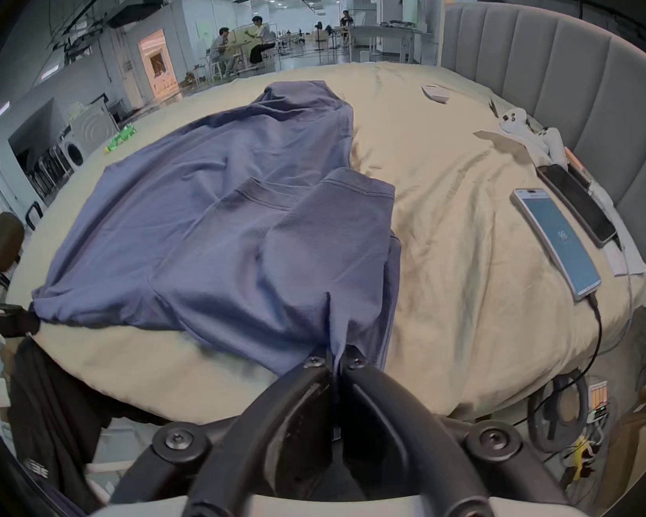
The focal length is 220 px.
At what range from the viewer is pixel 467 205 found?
0.198 m

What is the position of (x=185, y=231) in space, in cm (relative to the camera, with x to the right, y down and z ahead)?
(-14.5, -2.8, 20.9)

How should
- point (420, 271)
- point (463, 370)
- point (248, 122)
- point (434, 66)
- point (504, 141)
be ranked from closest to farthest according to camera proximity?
point (463, 370), point (420, 271), point (504, 141), point (248, 122), point (434, 66)

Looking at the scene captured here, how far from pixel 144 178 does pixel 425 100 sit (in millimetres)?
580

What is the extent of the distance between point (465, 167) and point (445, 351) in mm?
230

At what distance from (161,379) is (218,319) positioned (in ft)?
0.285

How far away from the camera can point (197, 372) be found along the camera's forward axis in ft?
0.466

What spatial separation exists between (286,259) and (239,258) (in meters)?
0.042

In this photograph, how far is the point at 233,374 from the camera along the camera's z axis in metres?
0.141

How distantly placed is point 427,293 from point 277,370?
11.7cm

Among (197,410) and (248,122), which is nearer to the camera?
(197,410)

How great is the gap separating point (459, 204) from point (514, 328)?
13.4 centimetres

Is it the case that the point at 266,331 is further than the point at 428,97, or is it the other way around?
the point at 428,97

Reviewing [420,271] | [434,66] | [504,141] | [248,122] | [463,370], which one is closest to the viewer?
[463,370]

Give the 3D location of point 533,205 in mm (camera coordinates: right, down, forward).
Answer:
(251, -62, 183)

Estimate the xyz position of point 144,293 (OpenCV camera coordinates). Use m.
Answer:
(-0.161, 0.033, 0.161)

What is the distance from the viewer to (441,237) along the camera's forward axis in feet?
0.591

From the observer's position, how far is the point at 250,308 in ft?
0.425

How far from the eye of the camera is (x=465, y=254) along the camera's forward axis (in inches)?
6.59

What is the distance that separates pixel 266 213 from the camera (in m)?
0.201

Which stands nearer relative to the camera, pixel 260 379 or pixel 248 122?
pixel 260 379

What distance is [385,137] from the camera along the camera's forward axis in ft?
0.926

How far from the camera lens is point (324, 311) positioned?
0.380 ft
